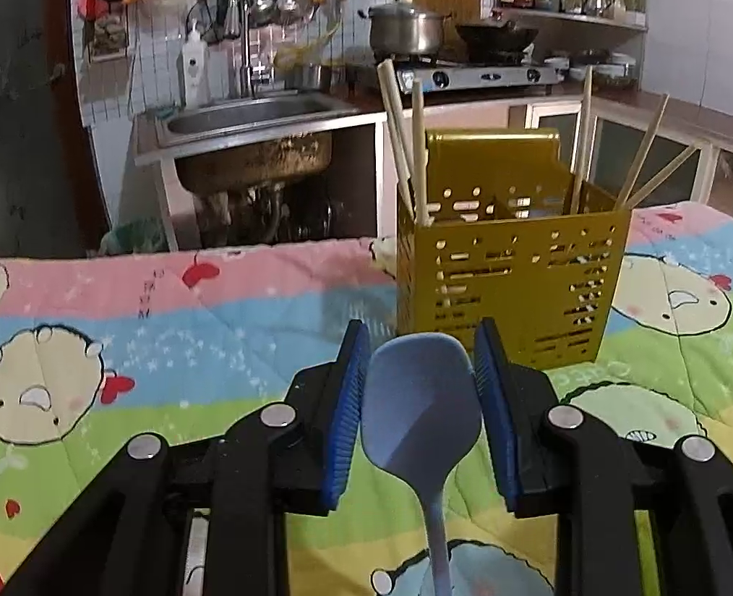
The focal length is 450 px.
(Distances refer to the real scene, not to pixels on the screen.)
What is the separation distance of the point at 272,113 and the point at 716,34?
1.823 meters

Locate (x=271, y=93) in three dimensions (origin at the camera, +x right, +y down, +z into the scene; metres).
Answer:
(-0.325, -0.648, 1.324)

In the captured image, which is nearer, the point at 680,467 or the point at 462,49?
the point at 680,467

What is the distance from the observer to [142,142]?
93.7 cm

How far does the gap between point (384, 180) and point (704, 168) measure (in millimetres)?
1041

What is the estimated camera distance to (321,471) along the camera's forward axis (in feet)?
0.241

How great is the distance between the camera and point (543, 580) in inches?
7.36

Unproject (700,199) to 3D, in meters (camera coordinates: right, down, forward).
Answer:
(1.096, -0.285, 1.145)

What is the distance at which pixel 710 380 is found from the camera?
0.898 feet

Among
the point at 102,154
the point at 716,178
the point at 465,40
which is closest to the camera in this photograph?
the point at 716,178

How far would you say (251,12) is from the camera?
115.4 cm

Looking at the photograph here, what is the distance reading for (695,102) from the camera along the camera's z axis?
1433 mm

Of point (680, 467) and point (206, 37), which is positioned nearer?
point (680, 467)

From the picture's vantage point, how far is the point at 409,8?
1136mm

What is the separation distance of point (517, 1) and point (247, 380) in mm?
2012

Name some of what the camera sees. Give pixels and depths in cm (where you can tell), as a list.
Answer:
- blue spoon (421,414): 10.9 cm
- yellow perforated utensil holder (511,270): 26.7 cm
- pot (406,27): 115.8 cm
- dark door (9,53)
- colourful cartoon quilt (131,313): 38.0 cm
- steel sink (247,118)

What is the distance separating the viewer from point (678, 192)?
1217mm

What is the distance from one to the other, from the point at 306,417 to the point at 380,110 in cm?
110.9
